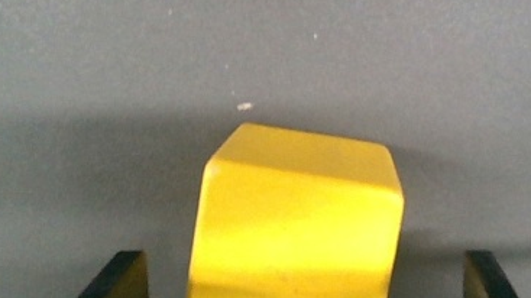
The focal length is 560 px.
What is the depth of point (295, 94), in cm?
18.2
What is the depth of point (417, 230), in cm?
18.6
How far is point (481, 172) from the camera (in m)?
0.184
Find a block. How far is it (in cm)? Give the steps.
Position in the image: (300, 209)
Edge pixels: (196, 231), (393, 262)
Size in the image = sqrt((393 - 196)^2 + (262 - 231)^2) = 199 px
Physical size: about 4.8 cm
Distance = focal length * physical size / size in the image = 560 * 4.8 / 199 = 13.5 cm
